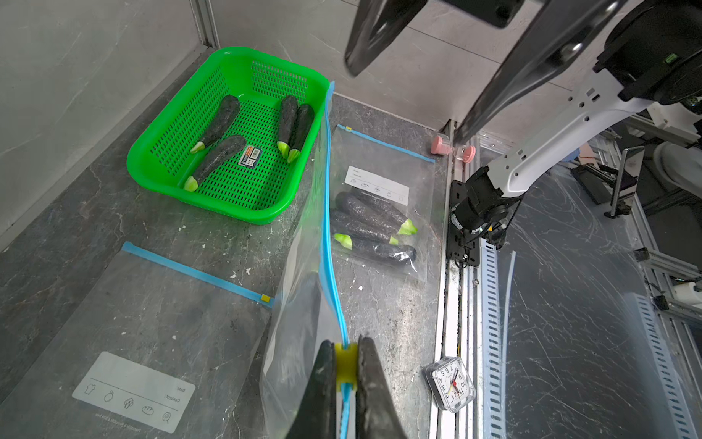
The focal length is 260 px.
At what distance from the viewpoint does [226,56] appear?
0.55 metres

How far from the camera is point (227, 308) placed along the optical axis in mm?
416

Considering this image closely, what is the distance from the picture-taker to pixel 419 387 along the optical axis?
1.392ft

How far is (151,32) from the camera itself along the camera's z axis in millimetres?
552

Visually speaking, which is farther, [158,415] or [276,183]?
[276,183]

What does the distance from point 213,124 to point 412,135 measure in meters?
0.49

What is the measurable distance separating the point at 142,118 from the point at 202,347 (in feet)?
1.56

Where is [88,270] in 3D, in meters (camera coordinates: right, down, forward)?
(-0.412, 0.075, 0.397)

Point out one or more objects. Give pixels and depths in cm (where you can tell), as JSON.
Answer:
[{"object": "empty bag", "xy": [139, 311], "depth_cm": 38.8}, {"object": "green basket", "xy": [147, 168], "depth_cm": 41.5}, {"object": "blue zipper track", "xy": [331, 271]}, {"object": "filled bag", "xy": [378, 231], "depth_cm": 50.3}, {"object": "yellow slider", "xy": [345, 369], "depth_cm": 8.7}]

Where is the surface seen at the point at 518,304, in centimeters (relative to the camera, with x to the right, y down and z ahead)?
(33.9, 16.1, 52.8)

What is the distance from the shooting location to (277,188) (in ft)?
1.74

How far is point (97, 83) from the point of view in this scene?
1.569ft

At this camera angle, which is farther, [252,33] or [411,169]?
[252,33]

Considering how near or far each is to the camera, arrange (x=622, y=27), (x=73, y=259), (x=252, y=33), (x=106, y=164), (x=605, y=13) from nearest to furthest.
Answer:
(x=605, y=13) < (x=622, y=27) < (x=73, y=259) < (x=106, y=164) < (x=252, y=33)

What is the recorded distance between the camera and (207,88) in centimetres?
52.4

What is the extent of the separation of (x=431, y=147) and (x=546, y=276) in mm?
385

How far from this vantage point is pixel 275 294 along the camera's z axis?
0.44 meters

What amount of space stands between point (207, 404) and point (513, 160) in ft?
1.86
